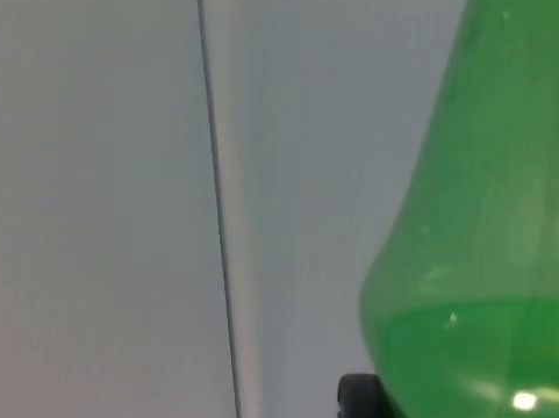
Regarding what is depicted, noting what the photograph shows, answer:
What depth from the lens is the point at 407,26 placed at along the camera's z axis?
0.36 metres

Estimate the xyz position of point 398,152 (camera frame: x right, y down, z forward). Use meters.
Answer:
(0.062, -0.029, 0.378)

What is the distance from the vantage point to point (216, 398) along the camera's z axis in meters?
0.34

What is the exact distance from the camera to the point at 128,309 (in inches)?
12.06

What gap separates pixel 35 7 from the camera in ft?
0.85

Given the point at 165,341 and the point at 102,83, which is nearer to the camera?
the point at 102,83

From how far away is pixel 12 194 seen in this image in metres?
0.27

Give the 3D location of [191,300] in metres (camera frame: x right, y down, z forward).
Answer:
(-0.040, 0.042, 0.324)

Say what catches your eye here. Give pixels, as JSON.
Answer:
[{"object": "green bottle", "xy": [500, 286]}]

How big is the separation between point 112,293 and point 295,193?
0.331ft

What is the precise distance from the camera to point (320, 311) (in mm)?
371

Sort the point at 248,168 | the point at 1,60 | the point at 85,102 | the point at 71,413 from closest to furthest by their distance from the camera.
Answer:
the point at 1,60 < the point at 85,102 < the point at 71,413 < the point at 248,168

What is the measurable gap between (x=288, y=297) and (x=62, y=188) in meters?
0.13

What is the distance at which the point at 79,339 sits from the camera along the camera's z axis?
29.6cm

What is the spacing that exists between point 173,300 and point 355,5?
0.531 ft

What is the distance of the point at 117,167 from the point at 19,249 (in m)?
0.05

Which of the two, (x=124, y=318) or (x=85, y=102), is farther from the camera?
(x=124, y=318)

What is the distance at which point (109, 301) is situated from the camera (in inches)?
11.82
